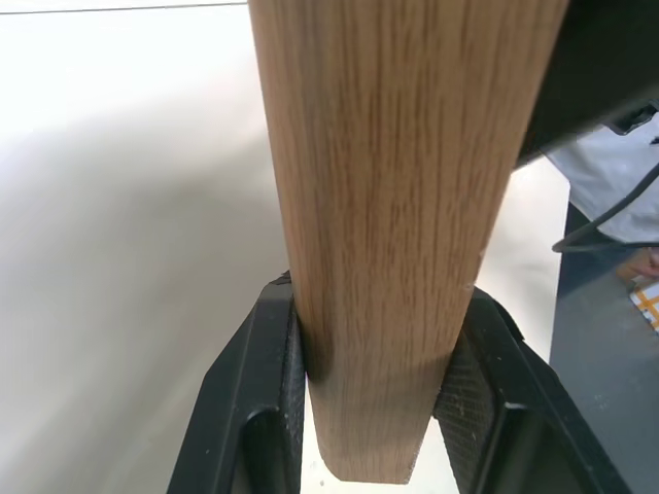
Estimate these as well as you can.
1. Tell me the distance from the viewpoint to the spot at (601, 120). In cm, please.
6.2 cm
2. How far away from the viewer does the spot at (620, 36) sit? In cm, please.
5.4 cm
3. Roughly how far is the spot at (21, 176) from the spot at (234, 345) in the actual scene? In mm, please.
146 mm
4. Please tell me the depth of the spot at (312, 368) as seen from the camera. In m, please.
0.079 m
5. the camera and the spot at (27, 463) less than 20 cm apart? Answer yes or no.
Yes
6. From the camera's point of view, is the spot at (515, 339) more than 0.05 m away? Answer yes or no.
Yes
